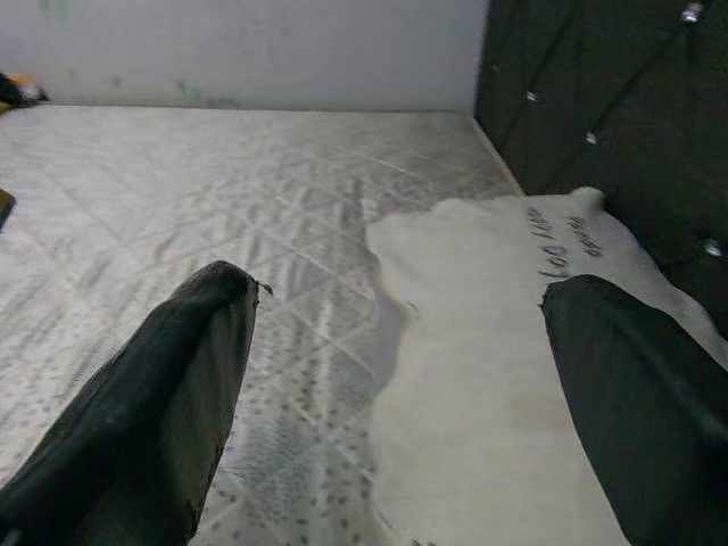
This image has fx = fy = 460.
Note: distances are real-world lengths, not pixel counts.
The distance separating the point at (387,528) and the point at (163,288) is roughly 0.48 meters.
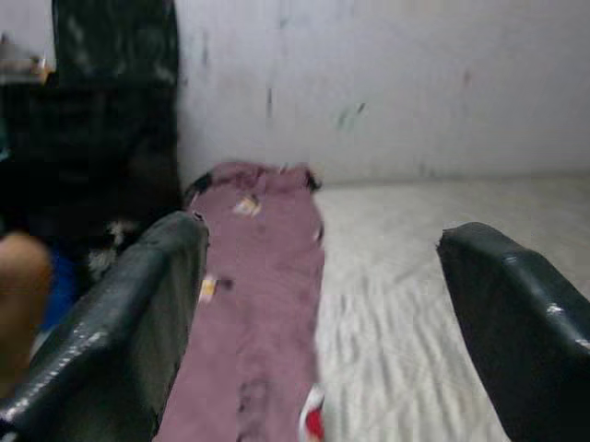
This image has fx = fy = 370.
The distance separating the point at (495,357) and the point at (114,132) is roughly 1.16 meters.
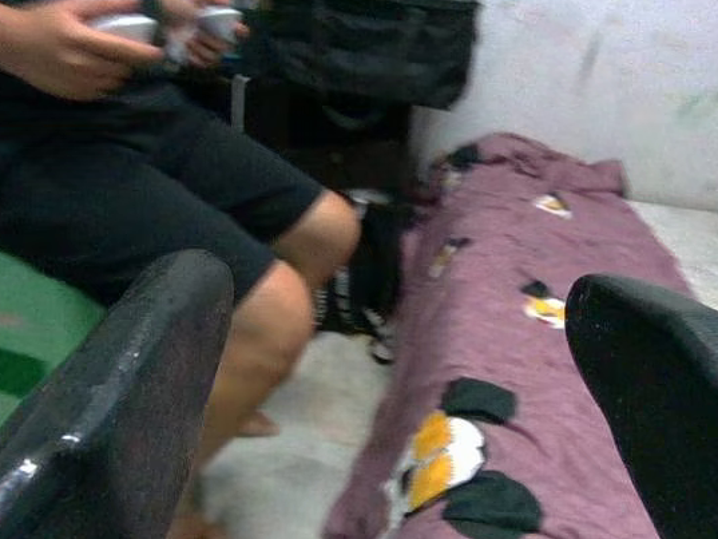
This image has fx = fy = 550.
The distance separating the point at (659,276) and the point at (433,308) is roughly 0.44 meters.
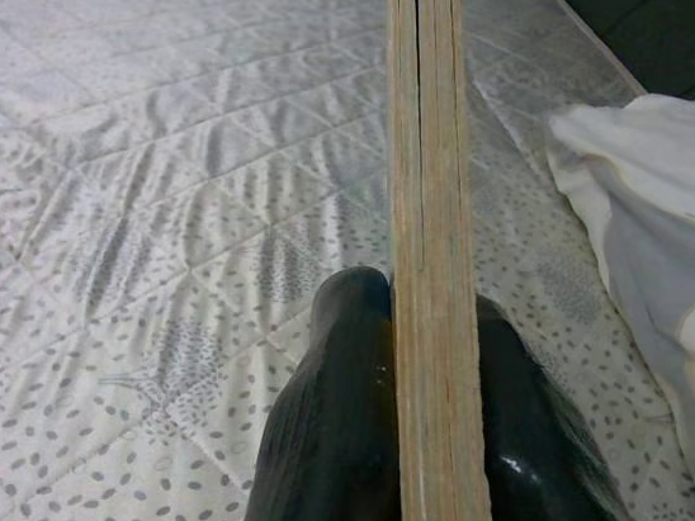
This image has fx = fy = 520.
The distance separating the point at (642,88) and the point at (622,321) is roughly 0.59 meters.
